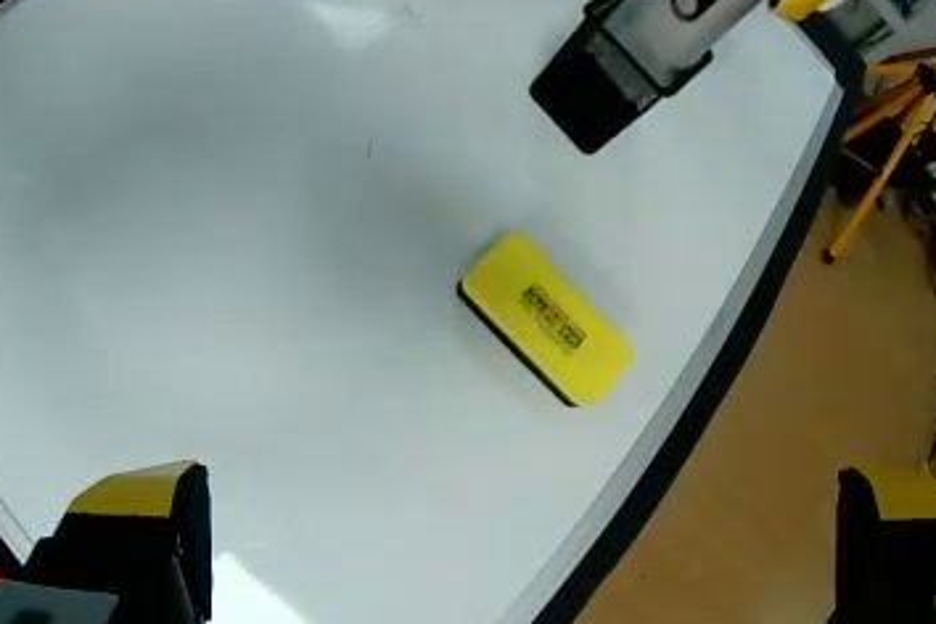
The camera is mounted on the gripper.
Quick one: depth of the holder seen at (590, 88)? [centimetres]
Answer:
37.0 cm
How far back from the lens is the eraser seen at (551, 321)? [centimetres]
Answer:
32.4 cm
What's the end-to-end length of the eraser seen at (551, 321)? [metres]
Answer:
0.112 m
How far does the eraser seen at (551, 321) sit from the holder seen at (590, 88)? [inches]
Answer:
6.3 in
